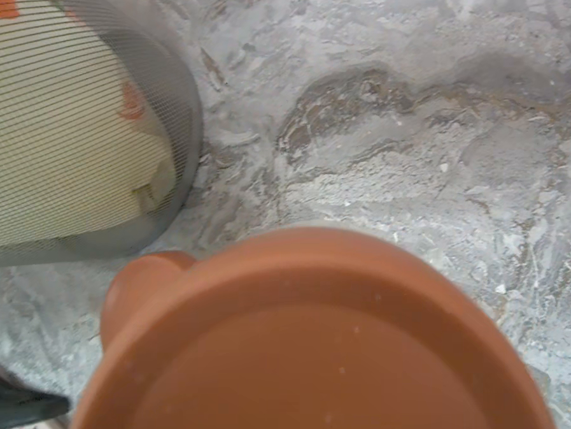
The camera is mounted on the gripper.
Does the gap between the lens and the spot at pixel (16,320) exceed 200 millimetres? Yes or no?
yes
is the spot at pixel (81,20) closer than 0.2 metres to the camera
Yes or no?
no
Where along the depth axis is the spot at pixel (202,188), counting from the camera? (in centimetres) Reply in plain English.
From the lens, the spot at pixel (202,188) is about 40.0 centimetres away.
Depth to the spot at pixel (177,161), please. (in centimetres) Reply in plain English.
The distance between the lens and the spot at pixel (177,161) is 38.6 centimetres.
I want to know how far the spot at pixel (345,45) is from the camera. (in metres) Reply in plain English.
The camera sees the spot at pixel (345,45) at a depth of 0.345 metres.
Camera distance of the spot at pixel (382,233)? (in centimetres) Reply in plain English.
The spot at pixel (382,233) appears at a camera distance of 31.9 centimetres.
